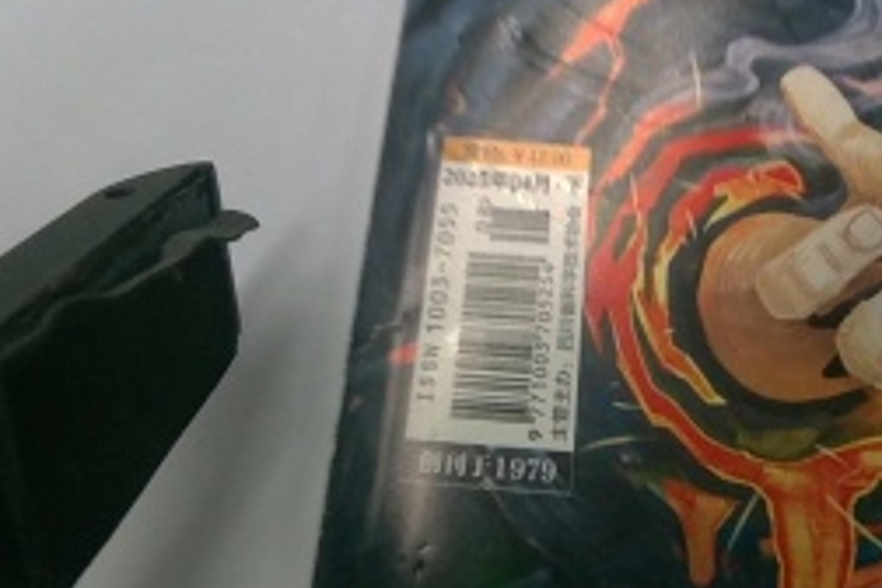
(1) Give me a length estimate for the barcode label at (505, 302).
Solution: 42 mm
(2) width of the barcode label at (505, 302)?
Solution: 20 mm
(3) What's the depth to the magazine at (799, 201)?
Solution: 99 mm
